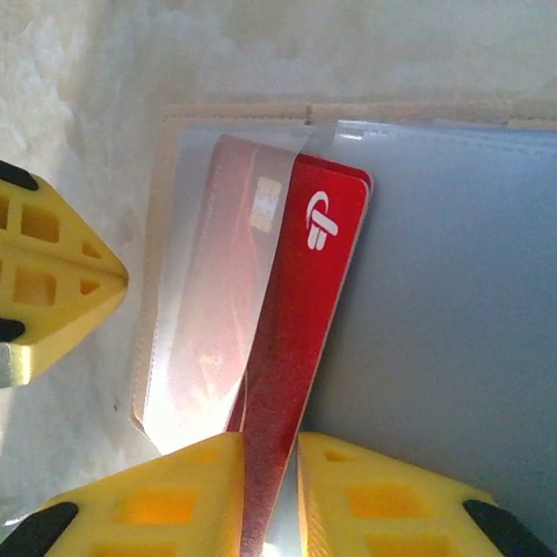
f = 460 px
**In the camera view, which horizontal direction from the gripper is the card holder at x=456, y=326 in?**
right

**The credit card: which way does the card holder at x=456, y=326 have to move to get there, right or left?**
left

